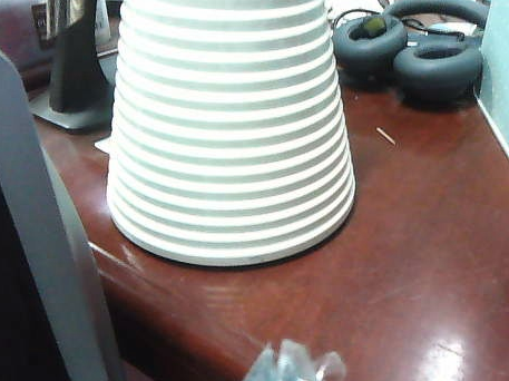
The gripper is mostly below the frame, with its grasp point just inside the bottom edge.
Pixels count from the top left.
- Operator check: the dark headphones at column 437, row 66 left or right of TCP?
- Hmm, right.
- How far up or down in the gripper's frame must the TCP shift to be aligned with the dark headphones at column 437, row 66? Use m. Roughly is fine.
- Shift 0.06 meters down.
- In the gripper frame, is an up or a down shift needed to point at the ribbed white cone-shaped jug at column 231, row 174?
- Go down.
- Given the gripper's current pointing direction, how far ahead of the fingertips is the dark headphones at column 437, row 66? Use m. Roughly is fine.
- Looks like 0.40 meters.
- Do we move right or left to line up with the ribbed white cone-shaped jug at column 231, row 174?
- The ribbed white cone-shaped jug at column 231, row 174? left.
